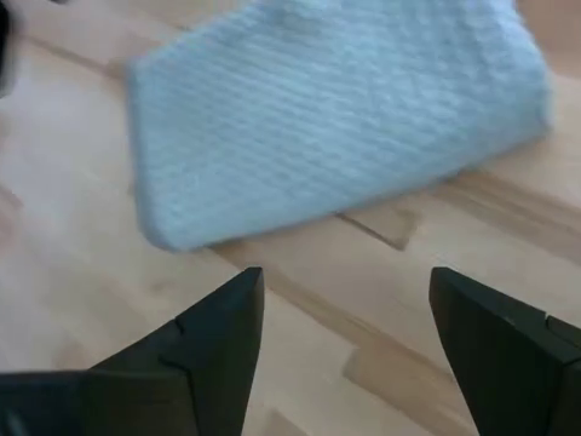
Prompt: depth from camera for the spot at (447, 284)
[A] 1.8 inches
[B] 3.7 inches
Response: B

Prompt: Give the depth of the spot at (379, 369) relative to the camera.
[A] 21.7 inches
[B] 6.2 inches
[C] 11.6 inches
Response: B

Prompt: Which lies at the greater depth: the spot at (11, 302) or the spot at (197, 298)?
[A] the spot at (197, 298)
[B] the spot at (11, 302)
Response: B

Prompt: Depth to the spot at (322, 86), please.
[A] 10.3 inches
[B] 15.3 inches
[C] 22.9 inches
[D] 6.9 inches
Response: D

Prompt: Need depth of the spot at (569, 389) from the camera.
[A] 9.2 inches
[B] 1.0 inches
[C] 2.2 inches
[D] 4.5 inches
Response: C

